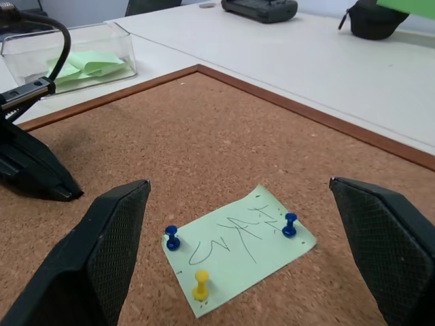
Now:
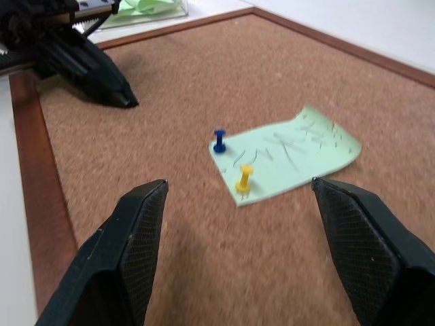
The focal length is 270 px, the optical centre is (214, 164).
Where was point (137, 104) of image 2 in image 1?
[82, 193]
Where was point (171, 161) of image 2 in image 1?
hidden
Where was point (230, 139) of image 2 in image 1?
[184, 229]
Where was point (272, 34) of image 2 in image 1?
[218, 94]
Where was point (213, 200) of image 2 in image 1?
[169, 314]
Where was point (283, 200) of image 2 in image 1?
[244, 300]
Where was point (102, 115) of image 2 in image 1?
[42, 212]
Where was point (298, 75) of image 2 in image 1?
[246, 140]
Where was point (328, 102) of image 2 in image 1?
[277, 170]
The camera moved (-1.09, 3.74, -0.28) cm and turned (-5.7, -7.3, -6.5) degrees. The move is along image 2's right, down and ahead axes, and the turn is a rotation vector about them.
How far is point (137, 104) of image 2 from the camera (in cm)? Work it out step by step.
Match in image 1: (82, 193)
Lens distortion: small
With the camera's turn undone = (82, 193) rotated by (5.7, 7.3, 6.5) degrees = (122, 153)
Disparity in y = 153 - 104 = 49 px
Pixels from centre = 153 - 164 = -11 px
Depth = (focal length · move down - pixels from centre · move ahead) / disparity = (270 · 3.74 - (-11) · (-0.28)) / 49 = (1009.8 - 3.08) / 49 = 1006.72 / 49 = 20.5 cm
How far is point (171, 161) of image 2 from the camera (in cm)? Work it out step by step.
Match in image 1: hidden, so can't triangulate
Depth ≈ 15.7 cm
